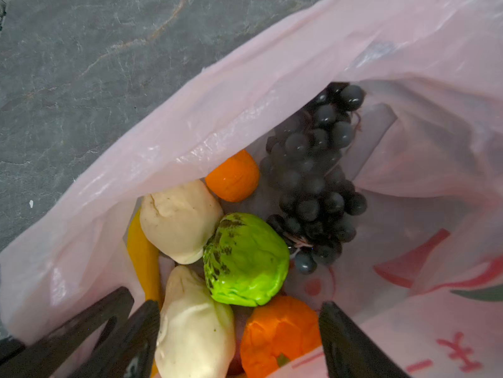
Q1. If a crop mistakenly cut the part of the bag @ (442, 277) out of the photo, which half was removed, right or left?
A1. right

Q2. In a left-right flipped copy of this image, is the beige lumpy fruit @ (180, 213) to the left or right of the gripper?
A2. right

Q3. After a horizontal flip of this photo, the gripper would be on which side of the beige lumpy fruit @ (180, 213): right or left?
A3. left

